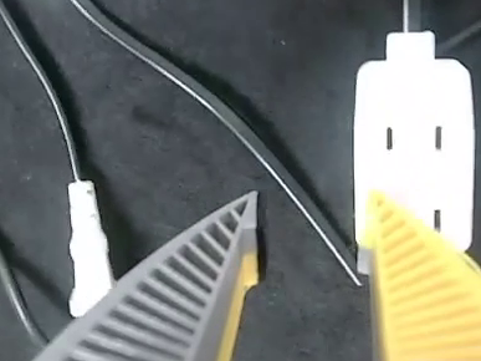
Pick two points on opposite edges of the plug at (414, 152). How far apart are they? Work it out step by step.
Physical span: about 2.8 cm
Edge pixels: (354, 152), (474, 152)
Span in the image = 474 - 354 = 120 px
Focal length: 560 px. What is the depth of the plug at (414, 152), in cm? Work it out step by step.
Depth = focal length * physical span / span in the image = 560 * 2.8 / 120 = 13.1 cm
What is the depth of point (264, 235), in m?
0.17
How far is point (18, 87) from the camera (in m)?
0.18
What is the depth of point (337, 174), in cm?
16.7
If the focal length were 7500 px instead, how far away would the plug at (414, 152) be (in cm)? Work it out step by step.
Depth = focal length * physical span / span in the image = 7500 * 2.8 / 120 = 175.0 cm
